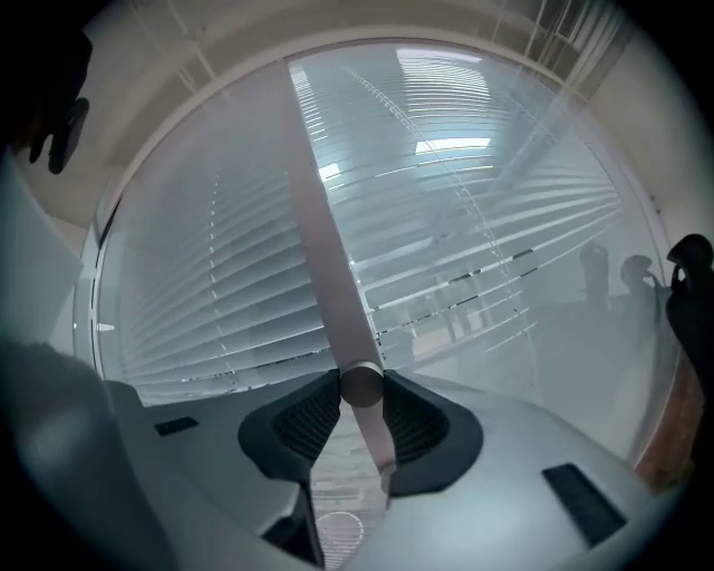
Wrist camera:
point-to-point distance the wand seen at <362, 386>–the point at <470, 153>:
0.35 m
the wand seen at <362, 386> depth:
0.10 m
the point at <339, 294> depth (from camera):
0.12 m
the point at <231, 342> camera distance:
0.18 m
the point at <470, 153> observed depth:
0.20 m
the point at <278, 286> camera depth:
0.18 m
